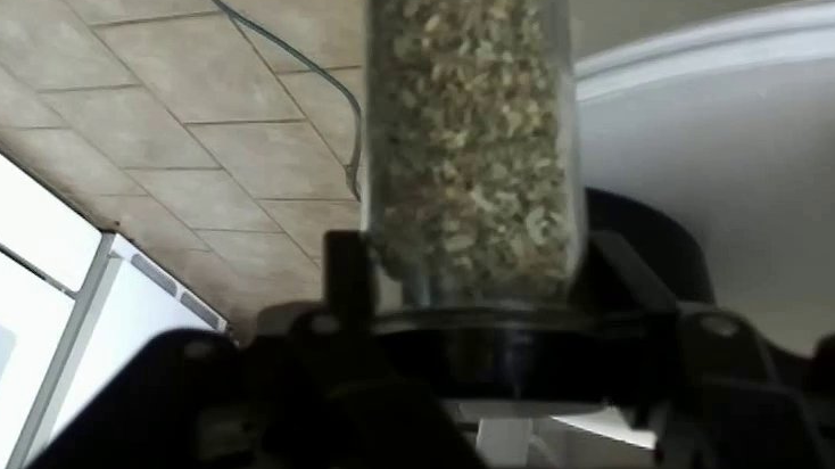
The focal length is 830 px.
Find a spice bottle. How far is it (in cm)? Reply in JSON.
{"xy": [476, 195], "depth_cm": 15.1}
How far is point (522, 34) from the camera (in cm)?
16.4
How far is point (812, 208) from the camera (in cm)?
34.4
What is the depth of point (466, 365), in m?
0.139
